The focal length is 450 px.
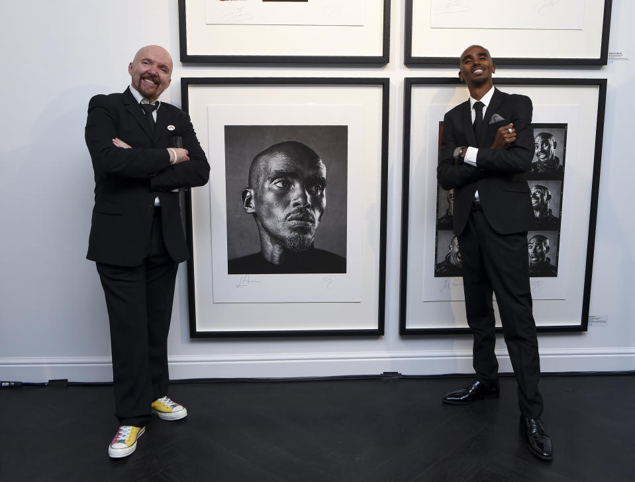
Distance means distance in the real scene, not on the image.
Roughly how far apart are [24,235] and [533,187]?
3329mm

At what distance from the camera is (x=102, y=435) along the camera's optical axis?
2436mm

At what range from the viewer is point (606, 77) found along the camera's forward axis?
2.93 metres

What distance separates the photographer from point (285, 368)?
3.06 m

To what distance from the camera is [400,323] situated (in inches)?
121

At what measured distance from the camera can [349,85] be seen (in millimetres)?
2865

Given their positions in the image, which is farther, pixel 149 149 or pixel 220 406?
pixel 220 406

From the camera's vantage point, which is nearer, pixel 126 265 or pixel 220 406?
pixel 126 265

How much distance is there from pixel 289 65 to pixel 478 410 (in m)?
2.38

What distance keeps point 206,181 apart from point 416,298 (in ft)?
5.18

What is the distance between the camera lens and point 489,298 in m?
2.70

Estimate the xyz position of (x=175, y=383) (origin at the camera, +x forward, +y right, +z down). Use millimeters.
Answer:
(3016, -943, 950)

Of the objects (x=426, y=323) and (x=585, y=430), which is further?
(x=426, y=323)

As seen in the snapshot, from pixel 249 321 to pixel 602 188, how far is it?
253 centimetres

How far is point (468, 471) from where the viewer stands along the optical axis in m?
2.12

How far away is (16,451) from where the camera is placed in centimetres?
229

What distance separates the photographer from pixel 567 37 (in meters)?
2.85

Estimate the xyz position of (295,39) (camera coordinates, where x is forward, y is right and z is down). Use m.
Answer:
(2.81, -0.14, -1.25)

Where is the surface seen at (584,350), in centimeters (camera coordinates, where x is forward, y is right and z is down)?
(315, 186, 76)

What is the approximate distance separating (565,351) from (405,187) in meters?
1.61

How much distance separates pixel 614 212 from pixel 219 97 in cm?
272
